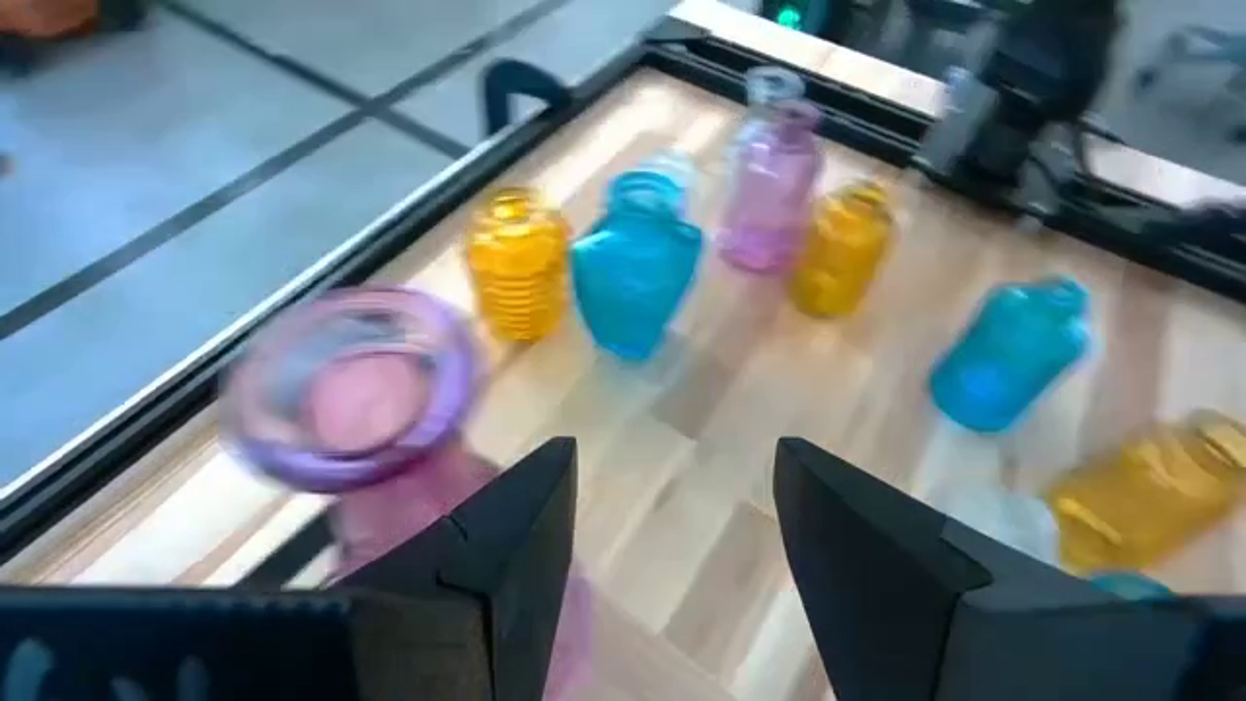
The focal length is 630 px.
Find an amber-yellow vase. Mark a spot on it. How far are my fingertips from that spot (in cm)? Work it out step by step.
Where the fingertips would meet: pixel (685, 465), depth ≈ 11.0 cm
Amber-yellow vase: pixel (516, 242), depth ≈ 39.4 cm
Ahead = object depth − fingertip depth = 39.4 − 11.0 = 28.4 cm
Right of the fingertips ≈ -7.9 cm
Down from the fingertips ≈ -9.0 cm
Straight-line distance = √(ahead² + right² + down²) = √(28.4² + (-7.9)² + (-9.0)²) = 30.8 cm
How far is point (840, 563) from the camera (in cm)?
8.1
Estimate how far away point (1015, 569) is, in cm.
6.3
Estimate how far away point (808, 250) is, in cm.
46.8
